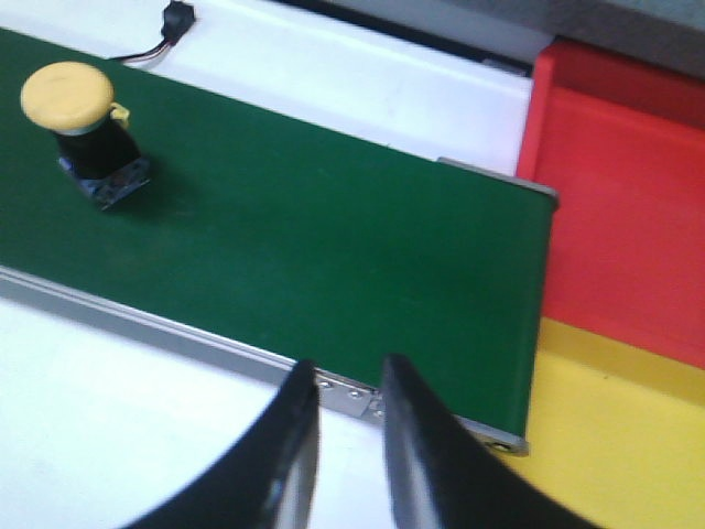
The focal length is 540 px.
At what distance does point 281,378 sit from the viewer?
324 millimetres

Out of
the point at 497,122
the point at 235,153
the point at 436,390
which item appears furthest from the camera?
the point at 497,122

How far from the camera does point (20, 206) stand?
29.4 cm

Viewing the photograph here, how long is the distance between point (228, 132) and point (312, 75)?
149 millimetres

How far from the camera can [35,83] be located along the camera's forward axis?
0.250m

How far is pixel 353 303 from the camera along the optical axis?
28.8 centimetres

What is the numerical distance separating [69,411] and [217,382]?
8.3 centimetres

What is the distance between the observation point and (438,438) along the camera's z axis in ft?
0.264

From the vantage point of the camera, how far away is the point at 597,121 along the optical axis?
1.489 ft

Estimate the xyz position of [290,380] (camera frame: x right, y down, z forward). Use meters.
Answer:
(-0.011, 0.024, 0.100)

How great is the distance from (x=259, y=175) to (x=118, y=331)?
132 mm

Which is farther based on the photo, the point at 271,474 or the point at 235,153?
the point at 235,153

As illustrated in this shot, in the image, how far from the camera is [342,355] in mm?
275

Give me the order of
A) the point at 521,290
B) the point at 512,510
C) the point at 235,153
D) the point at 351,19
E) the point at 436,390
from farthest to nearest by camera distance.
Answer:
the point at 351,19
the point at 235,153
the point at 521,290
the point at 436,390
the point at 512,510

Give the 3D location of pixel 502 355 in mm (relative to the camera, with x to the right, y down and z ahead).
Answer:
(80, 54, 283)

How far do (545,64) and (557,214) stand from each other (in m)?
0.127

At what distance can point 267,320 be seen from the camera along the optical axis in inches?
10.99

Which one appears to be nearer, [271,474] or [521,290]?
[271,474]

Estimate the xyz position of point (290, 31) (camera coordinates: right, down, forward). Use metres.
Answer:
(-0.051, -0.190, 0.470)

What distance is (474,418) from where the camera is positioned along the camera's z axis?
26.8 cm

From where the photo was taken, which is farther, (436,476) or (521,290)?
(521,290)

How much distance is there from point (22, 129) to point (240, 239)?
5.71 inches
